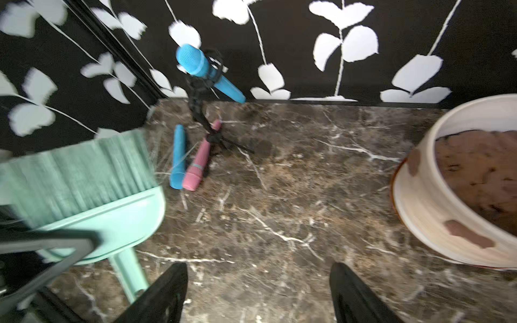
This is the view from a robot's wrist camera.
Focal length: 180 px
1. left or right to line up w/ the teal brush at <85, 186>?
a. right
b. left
b.
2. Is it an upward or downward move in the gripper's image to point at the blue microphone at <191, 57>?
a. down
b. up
b.
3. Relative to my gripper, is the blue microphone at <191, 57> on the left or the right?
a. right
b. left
b.
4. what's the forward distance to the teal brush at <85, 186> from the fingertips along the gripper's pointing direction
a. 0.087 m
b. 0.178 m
a.
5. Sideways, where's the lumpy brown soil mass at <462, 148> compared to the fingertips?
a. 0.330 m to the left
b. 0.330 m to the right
b.
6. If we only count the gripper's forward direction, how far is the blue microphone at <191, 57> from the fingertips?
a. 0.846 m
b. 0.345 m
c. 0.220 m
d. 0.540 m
b.
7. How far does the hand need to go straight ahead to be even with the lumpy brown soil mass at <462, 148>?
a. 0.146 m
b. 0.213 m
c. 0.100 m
b.
